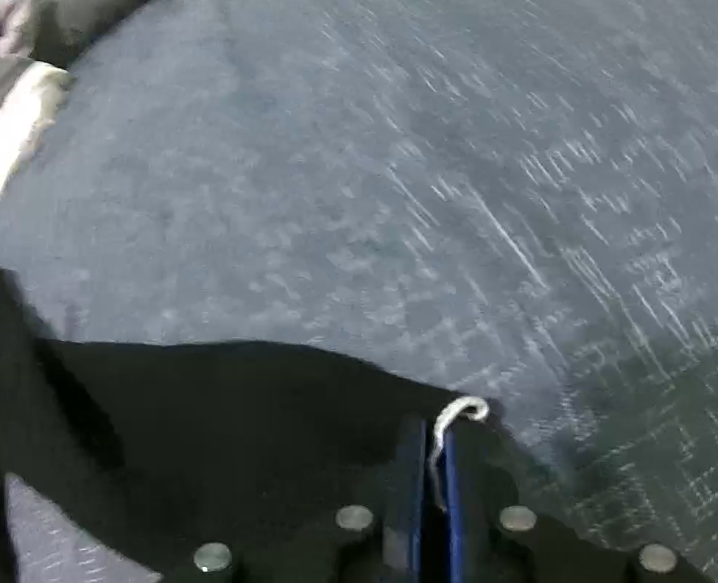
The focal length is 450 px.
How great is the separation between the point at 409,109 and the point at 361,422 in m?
0.162

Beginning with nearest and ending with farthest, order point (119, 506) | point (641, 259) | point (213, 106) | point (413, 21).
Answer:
point (641, 259)
point (119, 506)
point (413, 21)
point (213, 106)

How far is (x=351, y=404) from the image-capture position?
14.5 cm

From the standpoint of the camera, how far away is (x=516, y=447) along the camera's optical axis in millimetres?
127

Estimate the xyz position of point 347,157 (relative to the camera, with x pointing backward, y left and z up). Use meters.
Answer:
(-0.224, 0.007, 0.068)

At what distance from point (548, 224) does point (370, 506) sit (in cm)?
12.2

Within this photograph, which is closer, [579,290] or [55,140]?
[579,290]

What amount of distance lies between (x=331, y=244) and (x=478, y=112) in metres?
0.095

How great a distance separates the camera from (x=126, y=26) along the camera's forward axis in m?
0.595

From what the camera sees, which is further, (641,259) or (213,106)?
(213,106)

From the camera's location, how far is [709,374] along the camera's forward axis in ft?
0.358

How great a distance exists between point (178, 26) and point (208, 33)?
0.368ft

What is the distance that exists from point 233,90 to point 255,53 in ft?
0.165

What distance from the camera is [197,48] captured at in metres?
0.403

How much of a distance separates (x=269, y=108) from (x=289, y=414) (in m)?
0.210

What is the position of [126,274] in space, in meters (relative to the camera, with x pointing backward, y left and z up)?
(-0.255, 0.145, 0.012)

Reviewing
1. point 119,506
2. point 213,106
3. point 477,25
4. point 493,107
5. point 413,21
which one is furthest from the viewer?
point 213,106

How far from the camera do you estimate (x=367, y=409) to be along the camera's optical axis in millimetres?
142

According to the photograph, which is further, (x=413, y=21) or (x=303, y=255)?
(x=413, y=21)

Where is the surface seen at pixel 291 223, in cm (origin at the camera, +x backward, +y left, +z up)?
(-21.6, 3.3, 3.3)

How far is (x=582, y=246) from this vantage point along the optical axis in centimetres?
14.8

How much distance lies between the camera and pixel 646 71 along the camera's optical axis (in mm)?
173

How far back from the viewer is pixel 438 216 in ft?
0.595
